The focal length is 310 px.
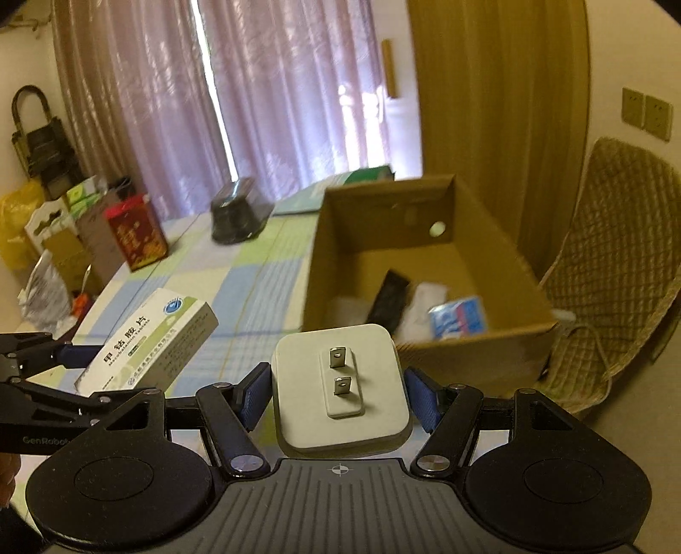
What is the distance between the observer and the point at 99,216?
3.630ft

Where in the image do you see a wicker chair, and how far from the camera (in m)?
(613, 272), 0.528 m

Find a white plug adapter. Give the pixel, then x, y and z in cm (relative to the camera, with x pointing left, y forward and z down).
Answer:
(341,387), at (-0.1, 11.3, 3.4)

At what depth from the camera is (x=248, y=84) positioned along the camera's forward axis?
49.60 inches

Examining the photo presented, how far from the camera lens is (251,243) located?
641 mm

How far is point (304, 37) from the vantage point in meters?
1.10

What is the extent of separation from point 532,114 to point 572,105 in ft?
0.46

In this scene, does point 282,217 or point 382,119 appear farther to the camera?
point 382,119

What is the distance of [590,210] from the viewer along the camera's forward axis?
1.951ft

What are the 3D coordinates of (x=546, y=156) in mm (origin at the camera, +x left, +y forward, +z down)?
(-556, 665, -373)

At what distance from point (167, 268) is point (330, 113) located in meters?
1.14

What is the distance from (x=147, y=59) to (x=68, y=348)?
1725mm

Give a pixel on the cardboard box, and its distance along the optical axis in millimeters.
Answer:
(341, 239), 539 millimeters

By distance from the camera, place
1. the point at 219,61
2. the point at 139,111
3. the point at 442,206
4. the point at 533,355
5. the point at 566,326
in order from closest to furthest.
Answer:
1. the point at 533,355
2. the point at 442,206
3. the point at 566,326
4. the point at 219,61
5. the point at 139,111

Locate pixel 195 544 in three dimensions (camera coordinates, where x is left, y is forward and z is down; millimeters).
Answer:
(22, 34, 38)

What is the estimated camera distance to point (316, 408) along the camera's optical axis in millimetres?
113

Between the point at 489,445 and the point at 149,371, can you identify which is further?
the point at 489,445

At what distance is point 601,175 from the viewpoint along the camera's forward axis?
1.728 feet

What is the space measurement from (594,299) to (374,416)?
31.18 inches

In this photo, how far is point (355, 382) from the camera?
11.9 cm
